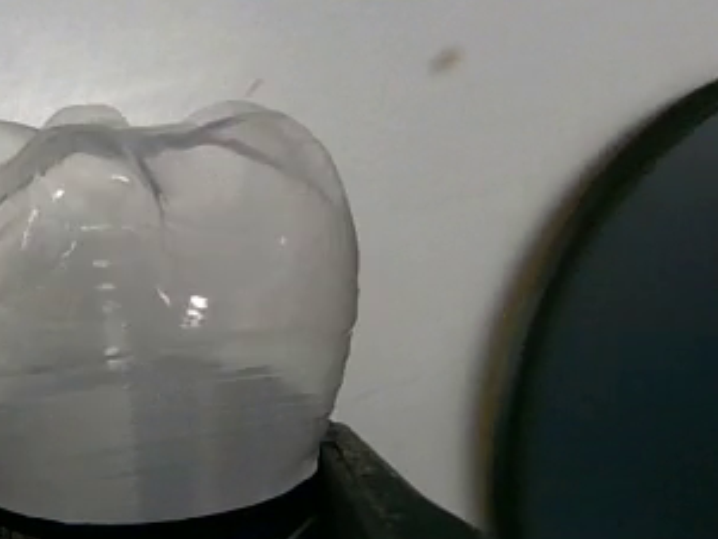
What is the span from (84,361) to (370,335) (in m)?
0.138

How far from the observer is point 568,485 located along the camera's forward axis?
24.0 cm

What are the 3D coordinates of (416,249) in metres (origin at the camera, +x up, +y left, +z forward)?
(0.005, -0.015, 0.264)

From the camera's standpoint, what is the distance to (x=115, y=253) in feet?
0.442

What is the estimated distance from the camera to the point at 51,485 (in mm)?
125

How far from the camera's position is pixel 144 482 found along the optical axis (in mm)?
125

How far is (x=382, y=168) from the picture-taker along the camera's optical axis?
260mm

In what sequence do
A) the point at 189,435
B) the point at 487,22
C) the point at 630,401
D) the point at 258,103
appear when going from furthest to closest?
the point at 487,22 → the point at 258,103 → the point at 630,401 → the point at 189,435

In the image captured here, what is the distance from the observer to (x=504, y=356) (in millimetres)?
273

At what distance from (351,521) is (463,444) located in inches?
6.39

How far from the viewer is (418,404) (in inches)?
10.44

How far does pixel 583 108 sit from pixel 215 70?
105mm

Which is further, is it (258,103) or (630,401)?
(258,103)

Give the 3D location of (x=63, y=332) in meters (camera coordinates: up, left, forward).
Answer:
(-0.009, 0.042, 0.130)

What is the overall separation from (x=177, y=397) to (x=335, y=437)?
23mm

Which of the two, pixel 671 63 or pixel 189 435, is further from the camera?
pixel 671 63

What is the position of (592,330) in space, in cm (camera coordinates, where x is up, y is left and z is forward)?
(-1.5, -5.7, 24.5)

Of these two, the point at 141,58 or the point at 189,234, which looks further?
the point at 141,58

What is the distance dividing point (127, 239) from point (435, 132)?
0.144m

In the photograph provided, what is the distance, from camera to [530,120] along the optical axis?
0.275m

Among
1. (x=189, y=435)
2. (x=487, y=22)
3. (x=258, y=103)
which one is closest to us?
(x=189, y=435)

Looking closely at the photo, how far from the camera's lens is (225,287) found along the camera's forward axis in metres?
0.137

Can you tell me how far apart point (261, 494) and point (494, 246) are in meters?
0.153
